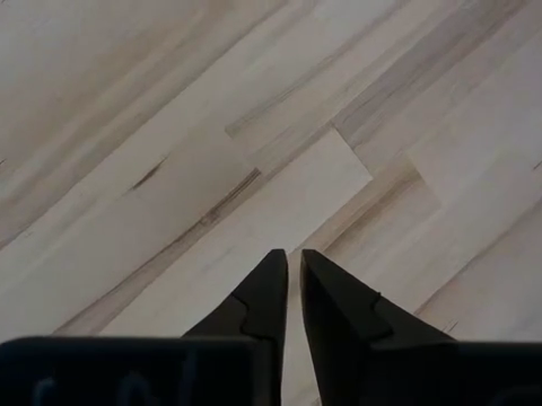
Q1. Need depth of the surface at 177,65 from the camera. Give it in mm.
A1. 194 mm.

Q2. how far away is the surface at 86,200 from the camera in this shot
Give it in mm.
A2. 194 mm.

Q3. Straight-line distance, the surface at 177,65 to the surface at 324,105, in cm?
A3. 8.5 cm.

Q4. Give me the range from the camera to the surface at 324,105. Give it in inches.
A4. 8.4 in.

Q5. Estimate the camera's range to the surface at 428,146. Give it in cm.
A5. 23.1 cm.

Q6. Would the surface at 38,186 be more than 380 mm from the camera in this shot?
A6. No.

